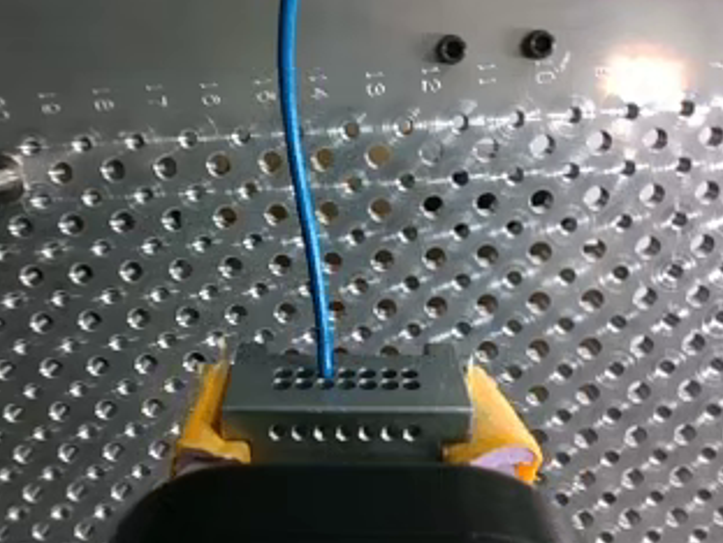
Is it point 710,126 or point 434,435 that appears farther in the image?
point 710,126

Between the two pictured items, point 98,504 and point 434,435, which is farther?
point 98,504

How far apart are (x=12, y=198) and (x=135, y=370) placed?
0.083 meters

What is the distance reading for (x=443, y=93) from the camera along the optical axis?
0.254 m

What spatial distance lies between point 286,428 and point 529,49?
0.183 m

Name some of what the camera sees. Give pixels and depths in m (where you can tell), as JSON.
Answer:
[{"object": "blue cable", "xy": [307, 226]}, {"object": "grey connector", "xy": [348, 395], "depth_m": 0.115}, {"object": "counter", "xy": [594, 281], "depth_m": 0.274}]

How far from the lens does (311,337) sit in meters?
0.283

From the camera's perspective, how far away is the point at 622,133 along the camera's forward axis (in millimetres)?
258

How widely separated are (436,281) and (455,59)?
83 millimetres

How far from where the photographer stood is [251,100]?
0.838 ft

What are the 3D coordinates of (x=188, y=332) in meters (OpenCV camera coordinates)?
(-0.070, 0.025, 0.281)

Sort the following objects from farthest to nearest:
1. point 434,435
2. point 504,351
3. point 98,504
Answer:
1. point 98,504
2. point 504,351
3. point 434,435

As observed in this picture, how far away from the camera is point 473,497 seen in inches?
3.09

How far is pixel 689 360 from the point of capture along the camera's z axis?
28.3 centimetres

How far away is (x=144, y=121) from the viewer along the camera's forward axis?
25.8cm

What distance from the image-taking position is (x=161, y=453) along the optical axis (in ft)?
0.984

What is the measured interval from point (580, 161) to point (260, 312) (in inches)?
5.29

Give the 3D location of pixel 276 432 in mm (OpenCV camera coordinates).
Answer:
(-14, 27, 114)
